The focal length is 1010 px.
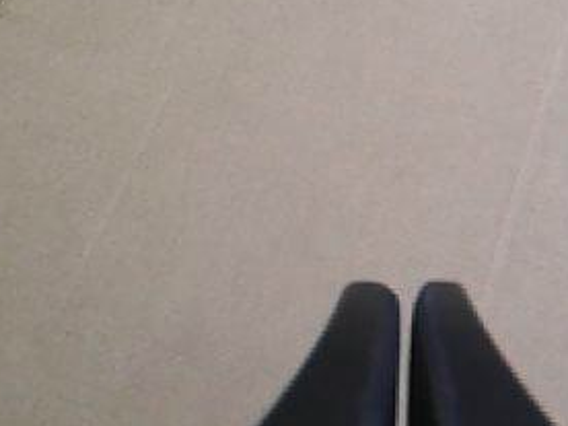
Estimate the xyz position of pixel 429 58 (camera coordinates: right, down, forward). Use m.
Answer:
(0.048, -0.051, 0.334)

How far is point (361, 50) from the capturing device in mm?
337

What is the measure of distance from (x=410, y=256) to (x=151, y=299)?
0.260ft

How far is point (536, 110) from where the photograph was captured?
32.6 cm

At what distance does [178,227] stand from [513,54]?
123mm

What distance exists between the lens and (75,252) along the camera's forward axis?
324 mm

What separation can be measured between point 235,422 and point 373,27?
0.437ft

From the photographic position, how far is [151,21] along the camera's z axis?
0.345 m

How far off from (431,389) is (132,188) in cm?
24.3

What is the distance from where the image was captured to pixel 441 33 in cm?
33.6

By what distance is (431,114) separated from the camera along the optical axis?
32.8 cm

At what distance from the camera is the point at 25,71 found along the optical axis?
0.343 metres

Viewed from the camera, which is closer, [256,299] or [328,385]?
[328,385]

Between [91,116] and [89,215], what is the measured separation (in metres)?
0.033

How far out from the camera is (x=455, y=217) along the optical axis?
1.042 feet

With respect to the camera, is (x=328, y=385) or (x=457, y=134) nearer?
(x=328, y=385)

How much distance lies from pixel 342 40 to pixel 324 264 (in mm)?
77

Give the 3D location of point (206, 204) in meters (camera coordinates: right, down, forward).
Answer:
(-0.024, -0.003, 0.325)

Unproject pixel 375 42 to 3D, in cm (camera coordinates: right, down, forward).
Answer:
(3.0, -5.7, 33.7)

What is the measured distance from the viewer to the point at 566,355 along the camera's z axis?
304 mm
